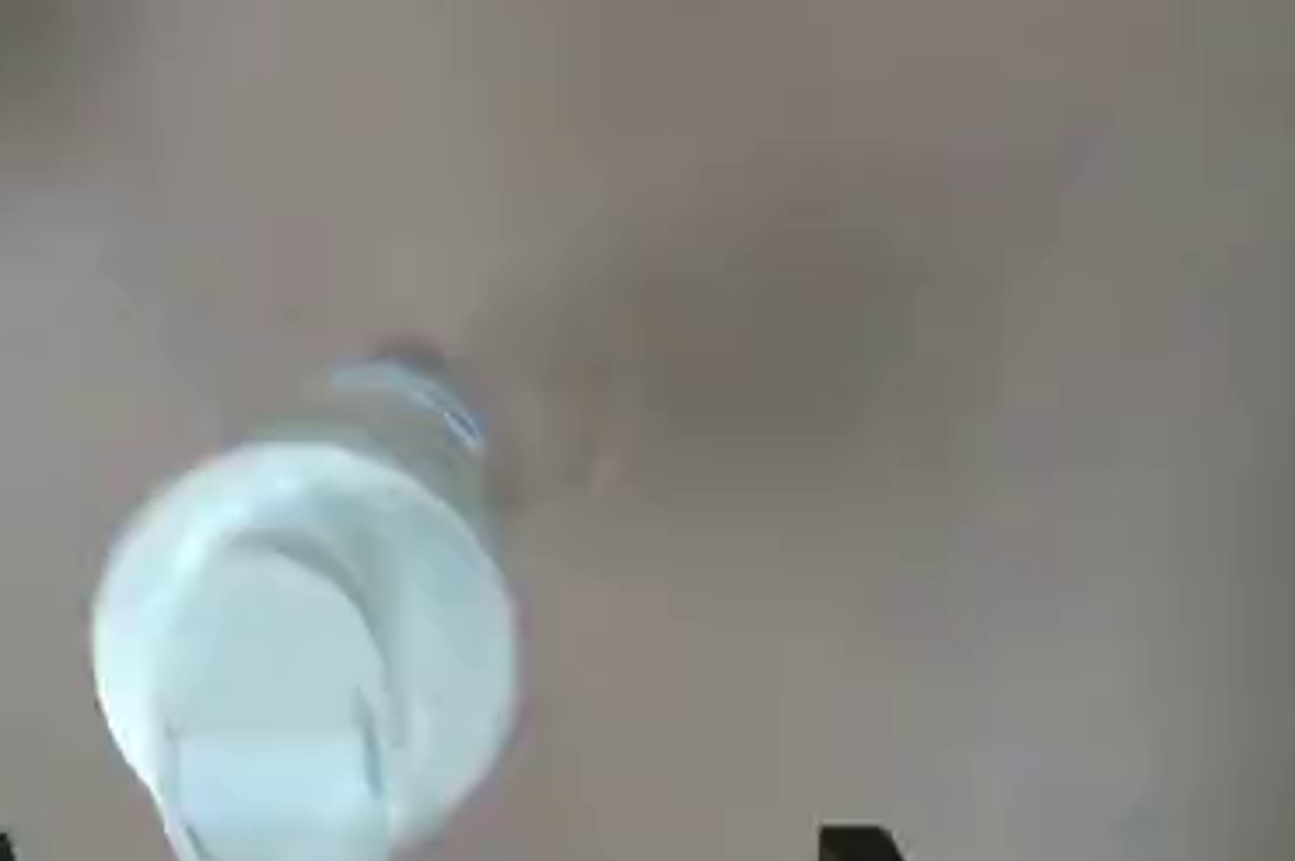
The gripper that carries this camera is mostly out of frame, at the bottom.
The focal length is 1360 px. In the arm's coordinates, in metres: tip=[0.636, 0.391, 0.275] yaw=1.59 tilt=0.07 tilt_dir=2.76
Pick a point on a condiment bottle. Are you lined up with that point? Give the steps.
Condiment bottle: at (309, 652)
Spot straight below the gripper: (446, 650)
Offset right in the image ≈ -0.021 m
Offset up in the image ≈ 0.004 m
Image right, in the arm's axes = (cos(yaw), sin(yaw)) = (cos(1.59), sin(1.59)) = (-0.019, 1.000)
Image up, in the arm's axes = (-sin(yaw), cos(yaw)) = (-1.000, -0.019)
Move = offset right * image right + offset up * image up = -0.021 * (-0.019, 1.000) + 0.004 * (-1.000, -0.019) = (-0.004, -0.021) m
New position = tip + move = (0.636, 0.391) + (-0.004, -0.021) = (0.632, 0.370) m
Distance to move = sqrt((-0.004)^2 + (-0.021)^2) = 0.021 m
Lined up (within 0.02 m)? 0.021 >= 0.02, so no
